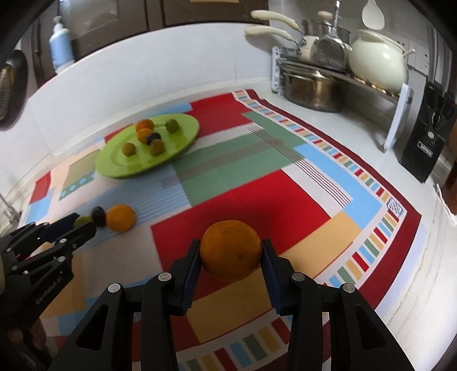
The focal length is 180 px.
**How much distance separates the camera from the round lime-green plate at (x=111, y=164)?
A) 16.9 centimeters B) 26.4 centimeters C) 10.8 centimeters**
B

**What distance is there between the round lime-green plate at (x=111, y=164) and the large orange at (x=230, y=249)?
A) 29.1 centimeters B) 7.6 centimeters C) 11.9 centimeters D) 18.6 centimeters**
A

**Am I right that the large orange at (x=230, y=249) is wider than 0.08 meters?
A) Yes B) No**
B

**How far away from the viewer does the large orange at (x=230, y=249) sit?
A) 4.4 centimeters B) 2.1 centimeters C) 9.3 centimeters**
C

